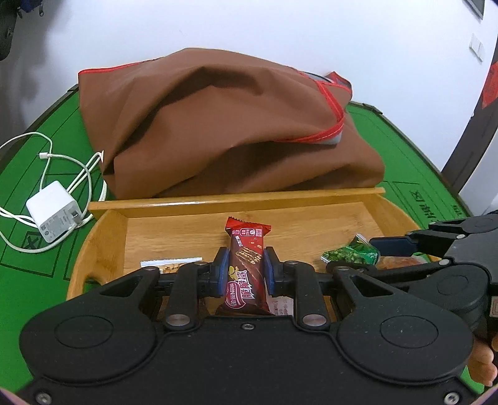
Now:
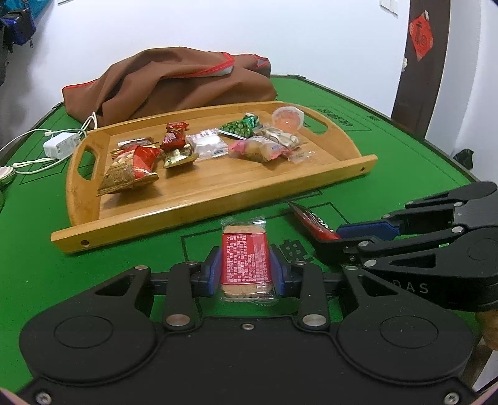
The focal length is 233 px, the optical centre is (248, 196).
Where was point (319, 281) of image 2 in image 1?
on the gripper
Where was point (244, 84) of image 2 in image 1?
[351, 166]
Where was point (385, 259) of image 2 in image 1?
on the gripper
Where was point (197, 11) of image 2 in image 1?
[274, 1]
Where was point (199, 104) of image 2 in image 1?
[281, 186]
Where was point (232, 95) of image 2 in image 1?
[331, 177]
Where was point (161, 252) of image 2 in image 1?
out of view
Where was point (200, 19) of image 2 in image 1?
[277, 11]
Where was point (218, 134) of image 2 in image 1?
hidden
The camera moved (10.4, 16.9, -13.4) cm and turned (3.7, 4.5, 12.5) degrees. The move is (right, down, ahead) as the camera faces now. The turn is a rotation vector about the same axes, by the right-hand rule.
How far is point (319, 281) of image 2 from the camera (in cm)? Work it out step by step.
Match in image 1: it moves with the camera, so can't triangulate
Depth ≈ 8.6 cm
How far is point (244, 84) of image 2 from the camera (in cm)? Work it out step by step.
Match in image 1: (351, 166)
Lens distortion: too large to triangulate
Depth ≈ 40.8 cm
